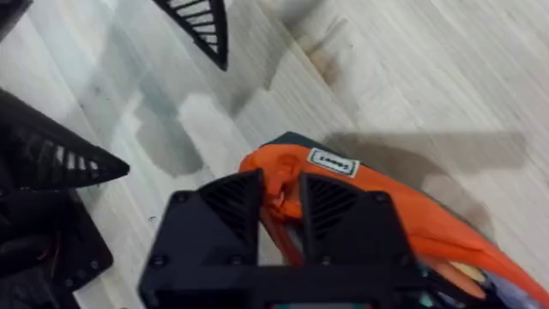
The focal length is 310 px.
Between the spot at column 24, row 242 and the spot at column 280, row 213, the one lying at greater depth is the spot at column 24, row 242.
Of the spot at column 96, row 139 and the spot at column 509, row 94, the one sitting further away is the spot at column 96, row 139.
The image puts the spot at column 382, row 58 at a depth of 27cm.
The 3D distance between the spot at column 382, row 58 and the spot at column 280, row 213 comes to 16cm.
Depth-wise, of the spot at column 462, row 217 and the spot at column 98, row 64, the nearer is the spot at column 462, row 217.
